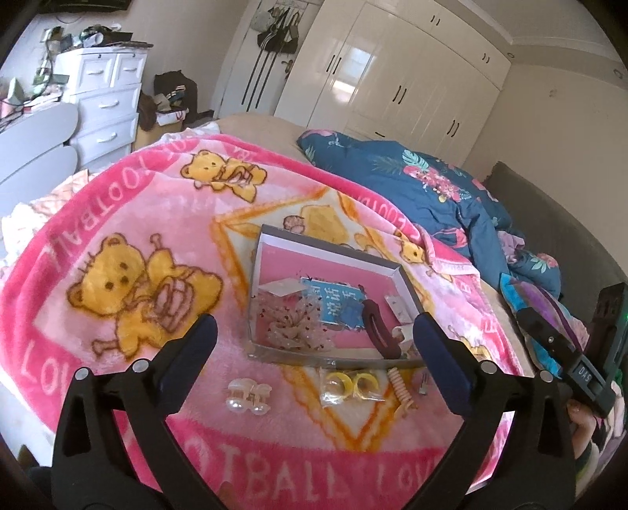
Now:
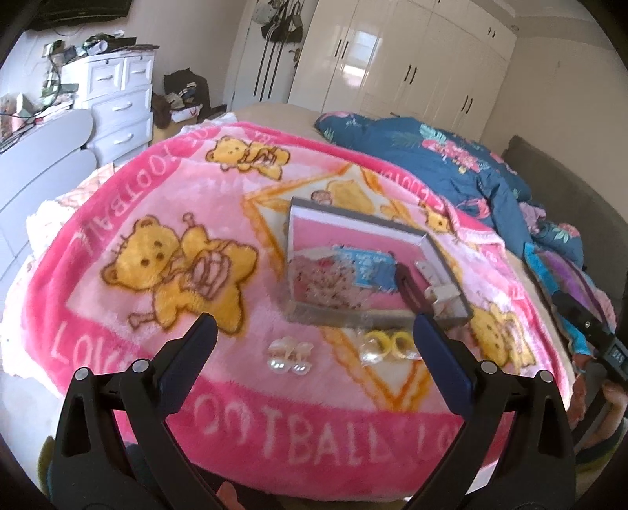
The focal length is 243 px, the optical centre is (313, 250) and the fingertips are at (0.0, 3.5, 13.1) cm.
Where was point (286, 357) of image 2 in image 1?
[244, 398]
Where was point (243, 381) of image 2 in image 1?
[201, 419]
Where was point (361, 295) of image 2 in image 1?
[324, 335]
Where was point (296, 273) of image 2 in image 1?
[260, 309]
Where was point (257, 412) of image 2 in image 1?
[215, 449]
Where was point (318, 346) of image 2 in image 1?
[278, 386]
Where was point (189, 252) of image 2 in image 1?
[154, 278]
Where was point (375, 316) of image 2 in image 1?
[337, 359]
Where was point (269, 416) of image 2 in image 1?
[228, 453]
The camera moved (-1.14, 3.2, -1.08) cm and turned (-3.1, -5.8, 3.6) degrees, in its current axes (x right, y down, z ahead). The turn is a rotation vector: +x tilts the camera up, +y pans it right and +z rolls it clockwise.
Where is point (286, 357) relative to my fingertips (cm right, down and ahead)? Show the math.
Match in image 1: (244, 398)
Lens distortion: too large to triangulate
Depth by eye ≈ 22.3 cm
Right of the camera ≈ -2.7 cm
Down from the camera ≈ 10.7 cm
Offset = (right, down, depth) − fingertips = (-2.7, 10.7, 22.3) − (0.0, 3.5, 13.1) = (-2.7, 7.2, 9.2) cm
Between the fingers? no
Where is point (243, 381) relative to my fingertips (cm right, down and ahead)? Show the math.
Match in image 1: (201, 419)
Lens distortion: too large to triangulate
Depth by eye ≈ 19.9 cm
Right of the camera ≈ -6.7 cm
Down from the camera ≈ 12.5 cm
Offset = (right, down, depth) − fingertips = (-6.7, 12.5, 19.9) − (0.0, 3.5, 13.1) = (-6.7, 9.0, 6.8) cm
Between the fingers? no
